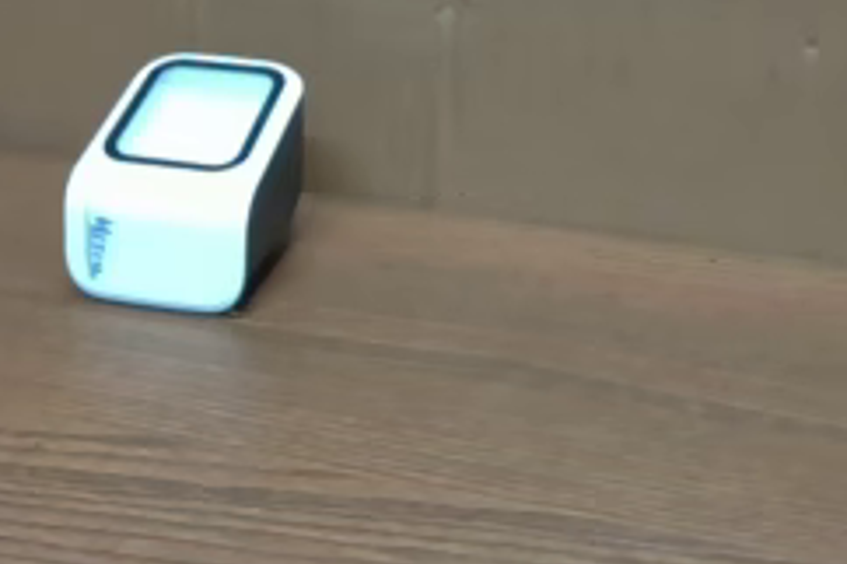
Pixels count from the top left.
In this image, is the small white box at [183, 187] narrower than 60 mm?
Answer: no
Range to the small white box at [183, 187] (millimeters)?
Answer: about 518 mm
